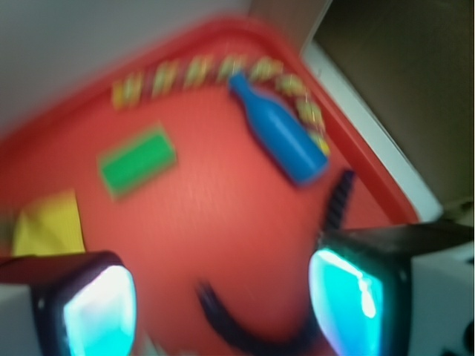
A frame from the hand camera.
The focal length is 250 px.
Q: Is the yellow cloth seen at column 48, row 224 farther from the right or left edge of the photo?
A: right
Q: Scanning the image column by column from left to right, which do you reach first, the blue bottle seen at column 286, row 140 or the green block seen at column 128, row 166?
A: the green block
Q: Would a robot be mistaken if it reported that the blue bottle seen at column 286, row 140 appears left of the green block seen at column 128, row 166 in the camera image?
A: yes
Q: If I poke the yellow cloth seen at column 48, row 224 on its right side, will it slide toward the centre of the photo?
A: no
